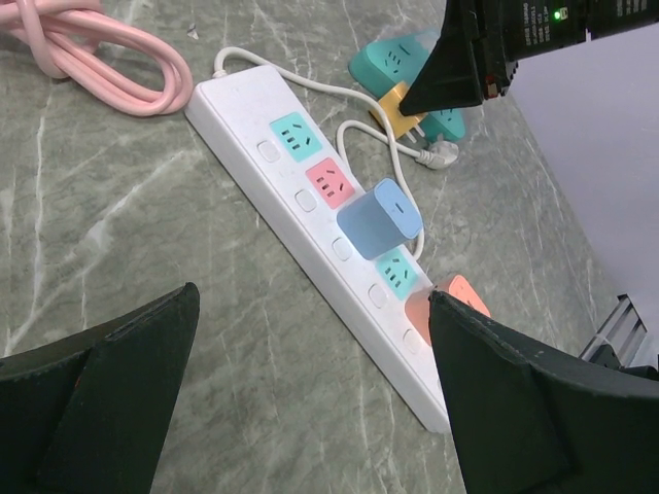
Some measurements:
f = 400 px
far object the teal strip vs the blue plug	the teal strip
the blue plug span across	49 mm
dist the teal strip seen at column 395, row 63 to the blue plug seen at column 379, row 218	235 mm
